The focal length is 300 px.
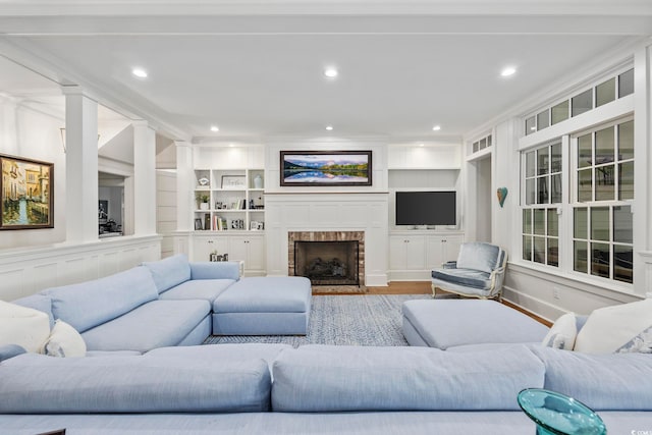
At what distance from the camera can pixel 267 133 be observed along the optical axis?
523 cm

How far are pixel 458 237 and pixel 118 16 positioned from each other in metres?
5.42

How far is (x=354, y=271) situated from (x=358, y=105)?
278 cm

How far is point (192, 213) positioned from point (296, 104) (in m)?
3.01

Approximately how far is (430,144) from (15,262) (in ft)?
18.5

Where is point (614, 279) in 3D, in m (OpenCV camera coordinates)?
(2.64, 0.57, 2.73)

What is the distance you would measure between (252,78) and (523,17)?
237 centimetres

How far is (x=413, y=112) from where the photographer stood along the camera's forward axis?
13.7 feet

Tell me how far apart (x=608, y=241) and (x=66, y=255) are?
5.09m

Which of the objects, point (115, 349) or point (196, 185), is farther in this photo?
point (196, 185)

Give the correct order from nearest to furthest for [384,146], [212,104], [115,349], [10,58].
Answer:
[115,349] < [10,58] < [212,104] < [384,146]

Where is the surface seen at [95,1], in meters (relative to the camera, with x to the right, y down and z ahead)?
(-1.53, -1.43, 1.98)

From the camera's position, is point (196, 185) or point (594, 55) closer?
point (594, 55)

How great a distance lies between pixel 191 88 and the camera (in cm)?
332

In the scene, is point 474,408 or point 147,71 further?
point 147,71

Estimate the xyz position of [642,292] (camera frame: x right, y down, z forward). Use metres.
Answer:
(2.50, 0.59, 2.36)

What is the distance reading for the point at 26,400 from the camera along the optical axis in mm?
935

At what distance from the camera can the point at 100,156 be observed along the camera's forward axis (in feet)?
15.6

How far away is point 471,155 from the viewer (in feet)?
17.0

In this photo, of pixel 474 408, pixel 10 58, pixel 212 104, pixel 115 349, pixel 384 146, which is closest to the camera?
pixel 474 408

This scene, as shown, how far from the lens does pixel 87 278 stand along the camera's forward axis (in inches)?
121

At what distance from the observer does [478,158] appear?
5055 mm

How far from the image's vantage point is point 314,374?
38.5 inches
